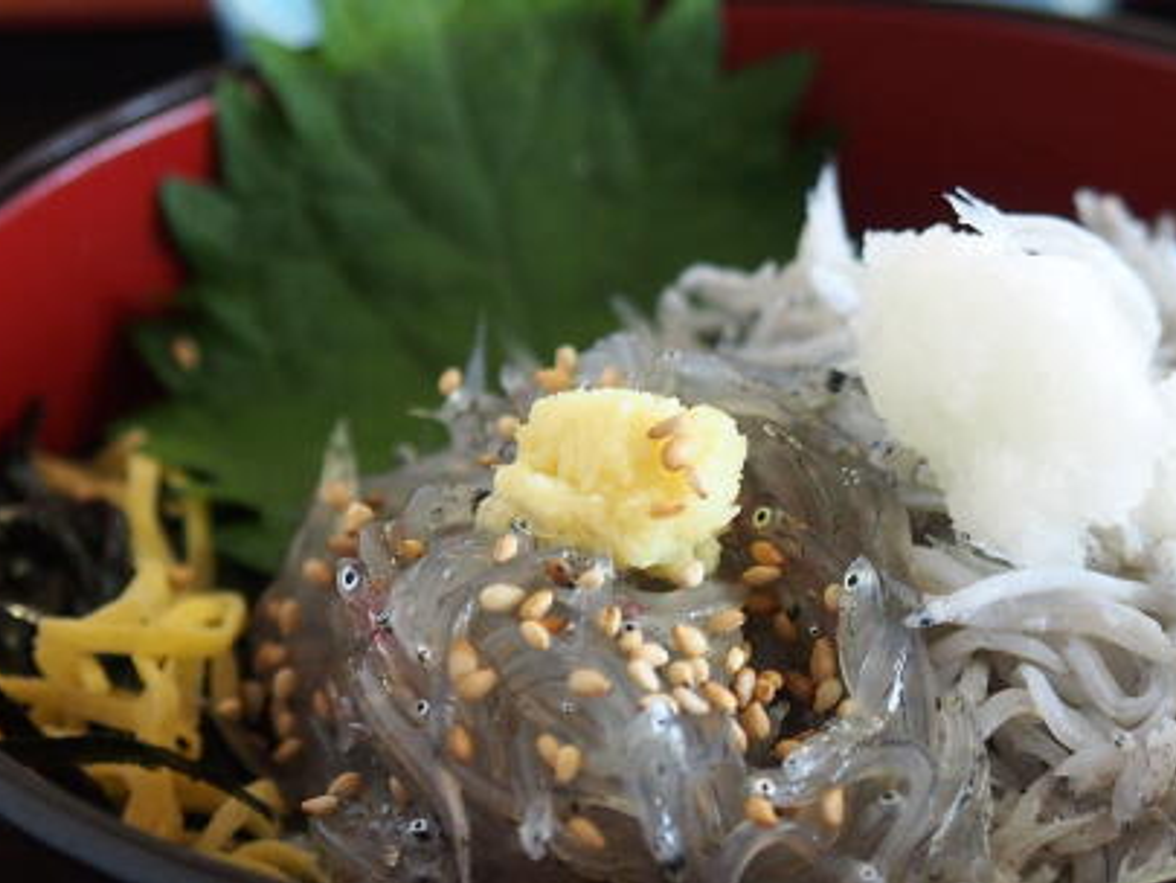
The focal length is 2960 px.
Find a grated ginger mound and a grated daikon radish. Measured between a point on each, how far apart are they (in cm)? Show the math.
Grated ginger mound: at (622, 477), depth ≈ 22.4 cm
Grated daikon radish: at (1011, 384), depth ≈ 23.1 cm
Difference in the image plane ≈ 3.1 cm
Depth difference = 23.1 - 22.4 = 0.7 cm
Distance = √(difference in the image plane² + depth difference²) = √(3.1² + 0.7²) = 3.2 cm
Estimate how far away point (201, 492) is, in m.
0.292
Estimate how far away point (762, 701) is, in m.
0.223
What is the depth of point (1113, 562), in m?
0.234
